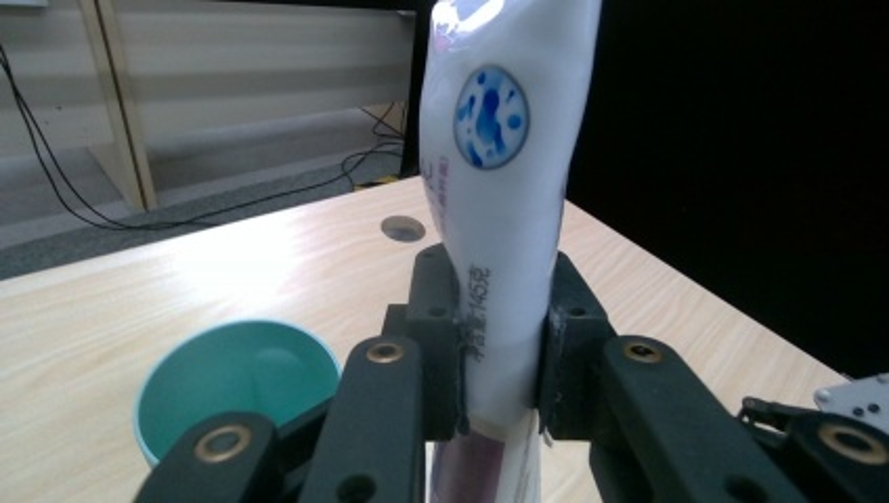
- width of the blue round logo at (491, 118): 0.011 m
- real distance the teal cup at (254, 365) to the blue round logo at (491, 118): 0.235 m
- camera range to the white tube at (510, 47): 0.063 m
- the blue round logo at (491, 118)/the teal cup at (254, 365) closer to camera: The blue round logo
